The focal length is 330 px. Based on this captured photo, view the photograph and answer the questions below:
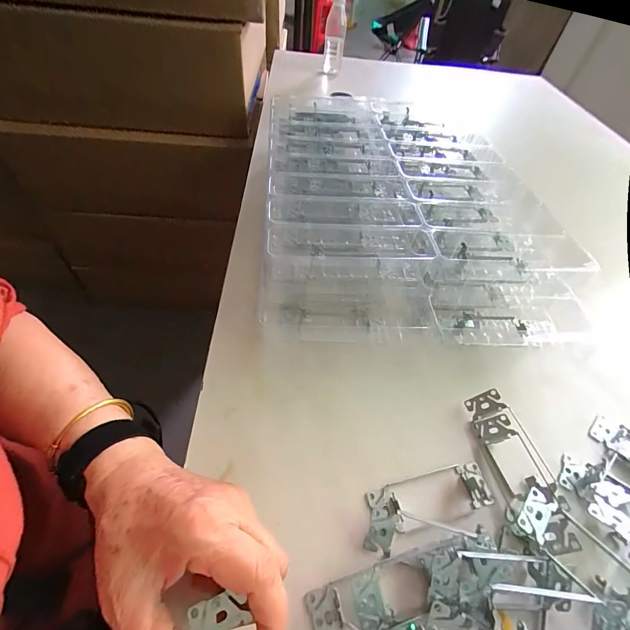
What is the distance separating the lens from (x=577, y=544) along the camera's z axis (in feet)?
0.790

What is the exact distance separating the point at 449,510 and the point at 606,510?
120mm

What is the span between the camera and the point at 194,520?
0.189 metres

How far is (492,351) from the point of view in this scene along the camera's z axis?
334 mm

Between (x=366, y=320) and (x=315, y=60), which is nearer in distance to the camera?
(x=366, y=320)

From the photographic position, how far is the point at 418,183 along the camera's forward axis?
43.1 centimetres

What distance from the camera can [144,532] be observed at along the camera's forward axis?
19.4 centimetres

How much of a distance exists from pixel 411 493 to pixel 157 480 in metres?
0.198

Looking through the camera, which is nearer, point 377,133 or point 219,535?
point 219,535

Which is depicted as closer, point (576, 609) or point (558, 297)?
point (576, 609)

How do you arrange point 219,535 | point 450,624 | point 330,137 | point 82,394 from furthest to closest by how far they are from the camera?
point 330,137
point 82,394
point 450,624
point 219,535

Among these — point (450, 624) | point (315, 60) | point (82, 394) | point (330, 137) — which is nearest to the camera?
point (450, 624)

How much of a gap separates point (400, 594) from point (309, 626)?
0.068 metres

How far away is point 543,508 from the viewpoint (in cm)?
24.7

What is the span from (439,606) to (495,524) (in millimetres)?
82

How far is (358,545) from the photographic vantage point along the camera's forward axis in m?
0.253

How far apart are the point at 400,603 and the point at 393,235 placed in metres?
0.322

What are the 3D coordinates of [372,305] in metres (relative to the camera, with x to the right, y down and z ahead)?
(0.060, -0.010, 0.343)

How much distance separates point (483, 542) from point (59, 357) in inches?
14.58

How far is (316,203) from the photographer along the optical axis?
1.267 ft

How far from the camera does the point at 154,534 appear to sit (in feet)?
0.625

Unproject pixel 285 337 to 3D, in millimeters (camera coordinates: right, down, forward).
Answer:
(-31, 24, 348)

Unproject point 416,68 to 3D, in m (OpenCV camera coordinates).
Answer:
(0.343, -0.830, 1.105)
